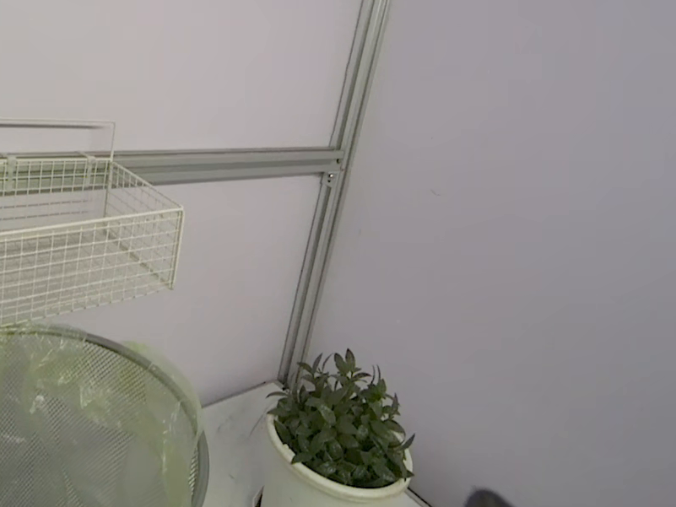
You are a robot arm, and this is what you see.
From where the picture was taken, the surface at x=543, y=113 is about 79.1 cm away.
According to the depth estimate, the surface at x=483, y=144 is 83.9 cm from the camera.
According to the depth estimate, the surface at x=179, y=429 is 44.0 cm from the camera.
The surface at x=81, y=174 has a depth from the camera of 59.2 cm.
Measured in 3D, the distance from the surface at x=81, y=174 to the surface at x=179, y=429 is 30.7 cm.
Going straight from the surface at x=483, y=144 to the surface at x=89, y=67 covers 53.0 cm.
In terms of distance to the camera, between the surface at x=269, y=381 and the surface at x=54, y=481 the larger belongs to the surface at x=269, y=381.
